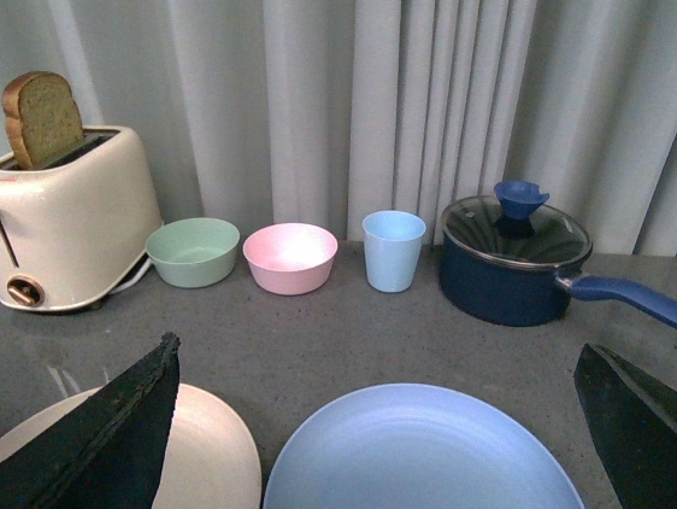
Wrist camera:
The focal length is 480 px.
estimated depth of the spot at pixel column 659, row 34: 0.538 m.
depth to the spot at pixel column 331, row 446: 0.387 m.
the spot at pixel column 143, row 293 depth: 0.579 m.
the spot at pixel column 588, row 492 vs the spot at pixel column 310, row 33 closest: The spot at pixel column 588, row 492.
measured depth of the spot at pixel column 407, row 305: 0.565 m.
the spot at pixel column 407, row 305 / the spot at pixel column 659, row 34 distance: 0.419 m.
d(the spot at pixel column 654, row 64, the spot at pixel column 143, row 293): 0.660 m.
